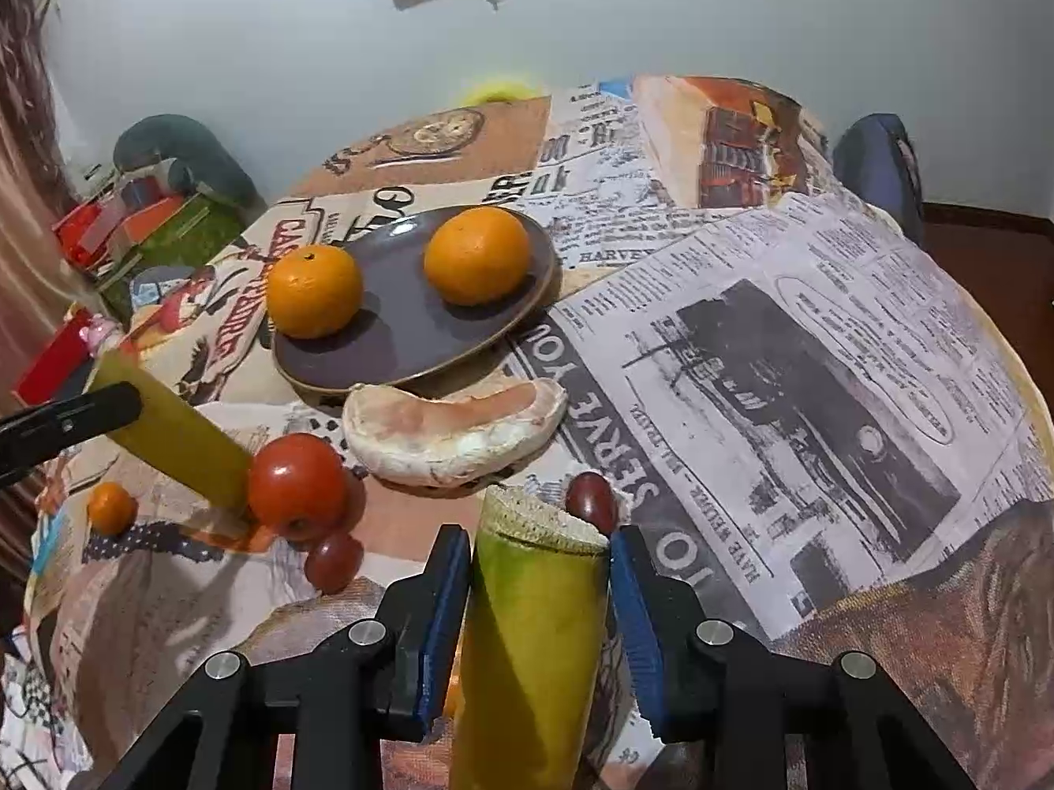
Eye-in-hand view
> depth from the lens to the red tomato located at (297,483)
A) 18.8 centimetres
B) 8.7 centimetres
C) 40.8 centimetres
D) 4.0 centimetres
A
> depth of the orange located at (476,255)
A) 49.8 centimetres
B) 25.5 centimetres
B
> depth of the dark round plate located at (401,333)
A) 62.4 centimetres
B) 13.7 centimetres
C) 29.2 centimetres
C
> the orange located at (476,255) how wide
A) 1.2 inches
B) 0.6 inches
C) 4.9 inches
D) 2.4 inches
D
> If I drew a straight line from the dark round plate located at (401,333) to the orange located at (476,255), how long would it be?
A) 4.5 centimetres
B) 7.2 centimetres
B
